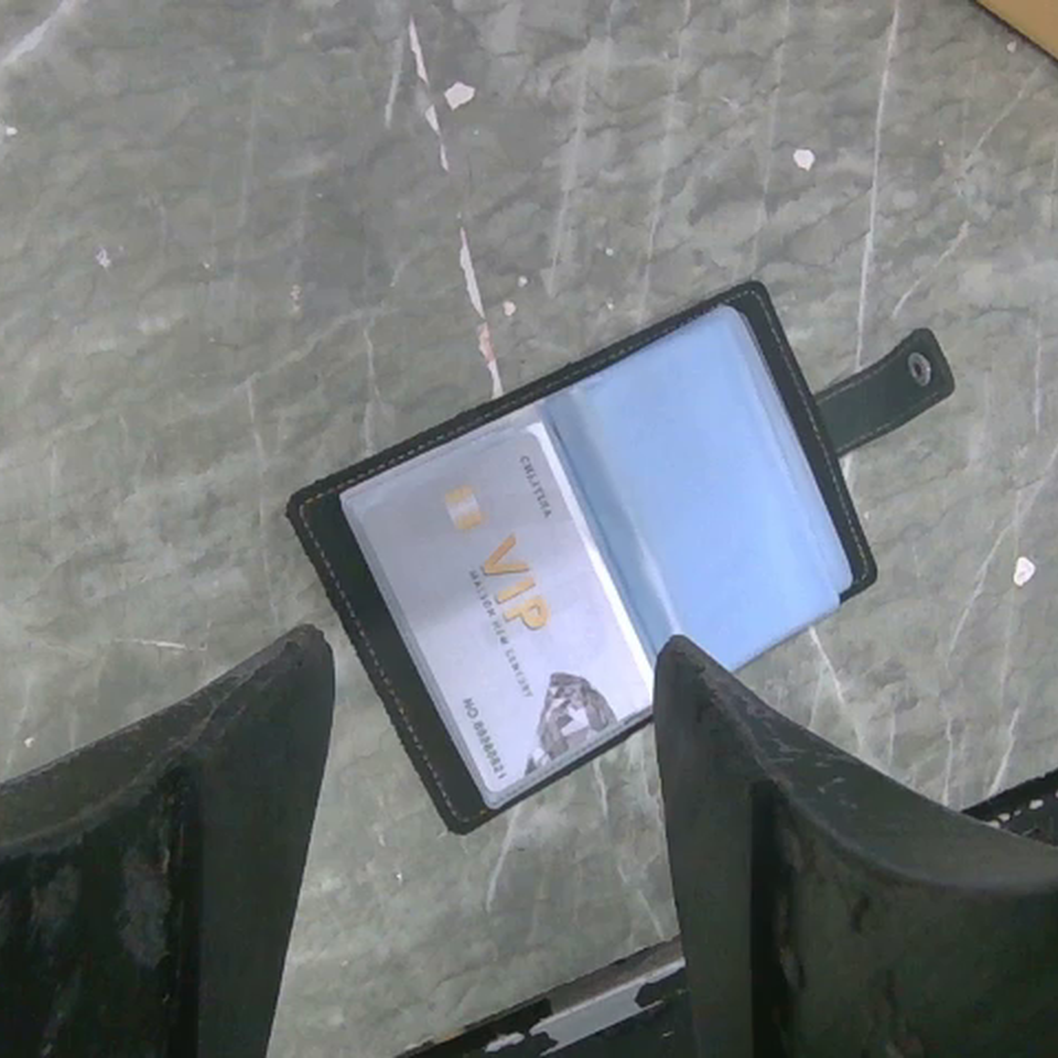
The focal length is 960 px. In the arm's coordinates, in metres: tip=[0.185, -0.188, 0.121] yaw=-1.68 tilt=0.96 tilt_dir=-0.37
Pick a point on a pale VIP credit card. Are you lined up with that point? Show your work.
Pale VIP credit card: at (466, 519)
Going straight down, the gripper lands at: (363, 609)
Gap right in the image ≈ 0.026 m
Gap up in the image ≈ 0.025 m
Image right, in the arm's axes = (cos(yaw), sin(yaw)) = (cos(-1.68), sin(-1.68)) = (-0.109, -0.994)
Image up, in the arm's axes = (-sin(yaw), cos(yaw)) = (0.994, -0.109)
Move = gap right × image right + gap up × image up = 0.026 × (-0.109, -0.994) + 0.025 × (0.994, -0.109) = (0.022, -0.029) m
Target = tip + move = (0.185, -0.188) + (0.022, -0.029) = (0.207, -0.217) m
Distance to move = √(0.022² + (-0.029)²) = 0.036 m
Lined up (within 0.02 m)? 0.036 ≥ 0.02, so no
